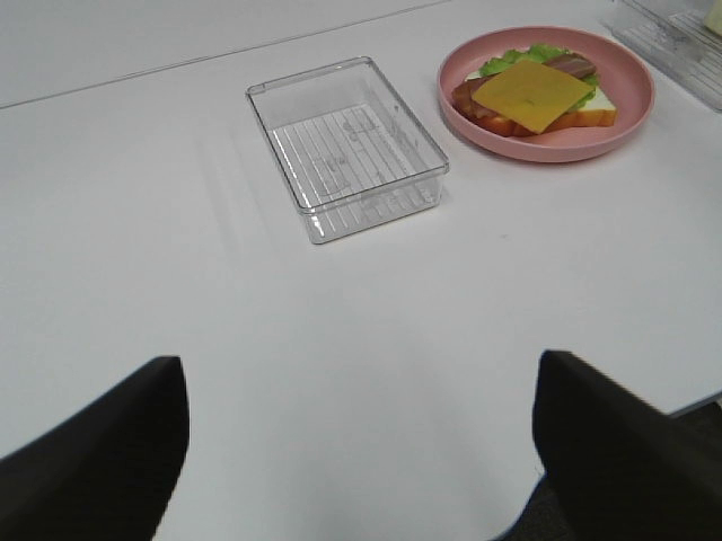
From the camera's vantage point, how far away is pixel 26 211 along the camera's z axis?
0.52 m

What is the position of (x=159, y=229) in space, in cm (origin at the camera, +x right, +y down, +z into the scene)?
(-17.8, -1.5, 49.8)

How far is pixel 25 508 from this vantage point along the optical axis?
6.6 centimetres

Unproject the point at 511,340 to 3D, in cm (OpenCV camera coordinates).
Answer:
(11.1, 6.9, 40.5)

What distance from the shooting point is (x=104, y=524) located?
84mm

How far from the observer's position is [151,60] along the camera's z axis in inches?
27.03

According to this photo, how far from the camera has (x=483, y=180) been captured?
1.696ft

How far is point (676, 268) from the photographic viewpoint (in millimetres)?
439

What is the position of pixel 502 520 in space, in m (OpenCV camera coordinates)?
(0.084, 0.160, 0.327)

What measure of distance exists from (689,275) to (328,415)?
11.69 inches

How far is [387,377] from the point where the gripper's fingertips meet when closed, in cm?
27.8

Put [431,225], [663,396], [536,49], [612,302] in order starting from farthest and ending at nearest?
[536,49] > [431,225] > [612,302] > [663,396]

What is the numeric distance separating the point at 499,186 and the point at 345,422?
26.1 cm

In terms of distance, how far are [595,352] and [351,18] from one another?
52.9cm

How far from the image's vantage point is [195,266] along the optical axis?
0.47 metres

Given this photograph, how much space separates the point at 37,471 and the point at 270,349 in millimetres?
340

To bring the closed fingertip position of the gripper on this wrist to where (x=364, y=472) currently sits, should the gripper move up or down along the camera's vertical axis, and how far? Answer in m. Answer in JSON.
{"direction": "down", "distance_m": 0.110}

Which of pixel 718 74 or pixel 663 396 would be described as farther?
pixel 718 74

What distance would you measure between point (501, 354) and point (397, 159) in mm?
226

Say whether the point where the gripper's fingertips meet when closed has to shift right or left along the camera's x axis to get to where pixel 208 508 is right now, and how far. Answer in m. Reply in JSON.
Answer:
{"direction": "left", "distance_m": 0.091}

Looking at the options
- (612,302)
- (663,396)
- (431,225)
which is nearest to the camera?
(663,396)

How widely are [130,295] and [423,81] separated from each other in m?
0.38

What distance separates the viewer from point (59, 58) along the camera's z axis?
2.305 ft

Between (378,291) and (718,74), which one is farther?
(718,74)

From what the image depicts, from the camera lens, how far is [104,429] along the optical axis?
0.283ft

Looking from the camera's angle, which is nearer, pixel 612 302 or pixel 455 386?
pixel 455 386

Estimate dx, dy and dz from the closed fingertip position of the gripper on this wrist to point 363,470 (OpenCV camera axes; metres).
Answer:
(0.003, 0.109, 0.229)
